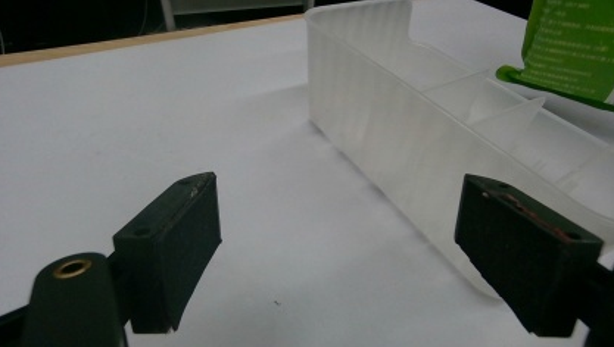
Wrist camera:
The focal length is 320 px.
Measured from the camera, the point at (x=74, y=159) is 0.244 m away.
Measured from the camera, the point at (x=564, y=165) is 0.240 m away.
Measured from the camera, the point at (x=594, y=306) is 0.064 m away.
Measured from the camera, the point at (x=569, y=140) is 0.234 m away.
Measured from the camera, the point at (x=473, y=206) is 0.096 m away.
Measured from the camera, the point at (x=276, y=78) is 0.349 m away.
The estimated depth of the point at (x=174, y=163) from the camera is 0.249 m.
